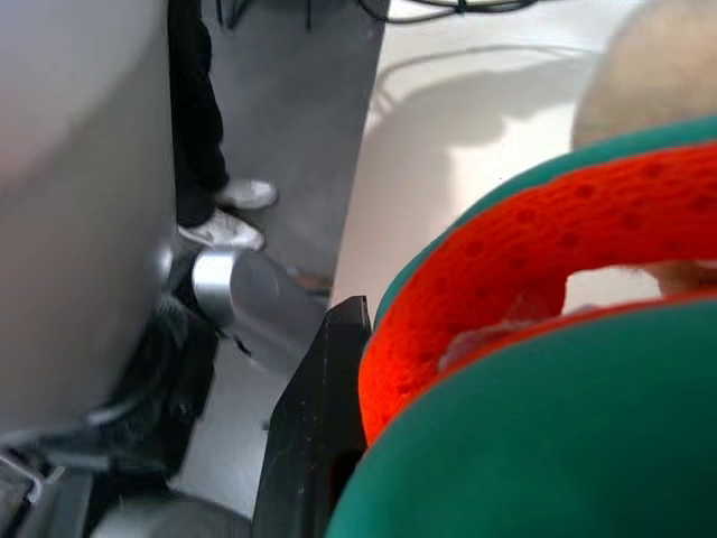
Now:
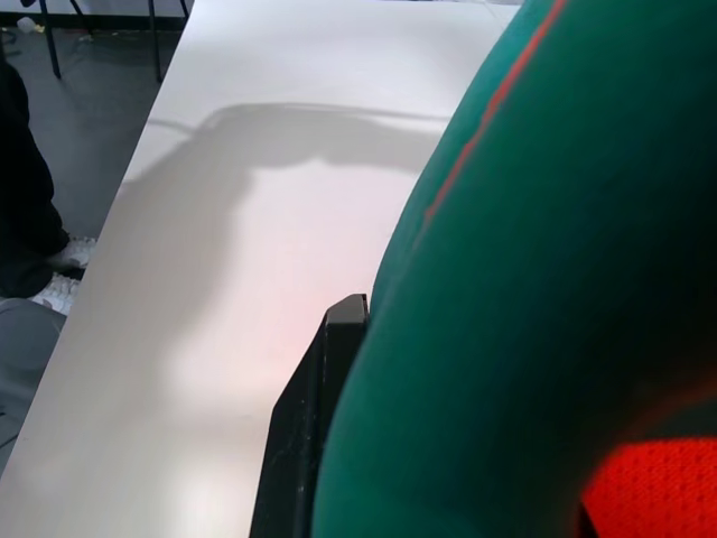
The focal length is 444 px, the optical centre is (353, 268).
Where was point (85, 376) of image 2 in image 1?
hidden
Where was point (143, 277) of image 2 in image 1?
[380, 250]
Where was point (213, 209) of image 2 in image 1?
[432, 191]
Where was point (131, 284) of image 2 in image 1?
[371, 255]
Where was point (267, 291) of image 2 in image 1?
hidden
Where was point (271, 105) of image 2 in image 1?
[476, 87]
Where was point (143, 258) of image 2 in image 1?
[378, 232]
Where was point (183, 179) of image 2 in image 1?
[402, 160]
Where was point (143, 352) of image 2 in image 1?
hidden
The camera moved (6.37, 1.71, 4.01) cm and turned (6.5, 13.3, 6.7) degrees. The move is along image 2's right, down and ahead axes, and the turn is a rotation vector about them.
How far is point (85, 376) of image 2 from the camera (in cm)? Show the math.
Match in image 1: hidden, so can't triangulate
Depth by eye ≈ 19.2 cm
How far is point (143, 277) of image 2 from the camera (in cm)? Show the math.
Match in image 1: (380, 250)
Lens distortion: small
Corrected for the turn = (380, 250) rotated by (-6.5, -13.3, -6.7) degrees = (277, 304)
Shift in x = 277 - 143 = 134 px
Pixels from centre = 277 - 353 = -76 px
Depth = (focal length × move right - pixels from centre × move ahead) / shift = (444 × 6.37 - (-76) × 4.01) / 134 = (2828.28 - (-304.76)) / 134 = 3133.04 / 134 = 23.4 cm
